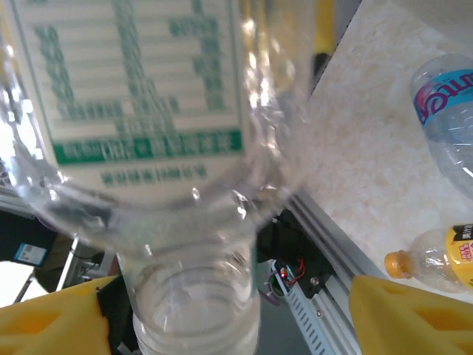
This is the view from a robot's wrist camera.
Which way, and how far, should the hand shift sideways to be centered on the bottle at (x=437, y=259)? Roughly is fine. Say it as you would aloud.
Nineteen centimetres right.

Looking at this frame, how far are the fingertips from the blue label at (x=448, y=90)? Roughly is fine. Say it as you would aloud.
Thirty-four centimetres.

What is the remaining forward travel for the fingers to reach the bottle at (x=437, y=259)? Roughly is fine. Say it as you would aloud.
Fifteen centimetres.

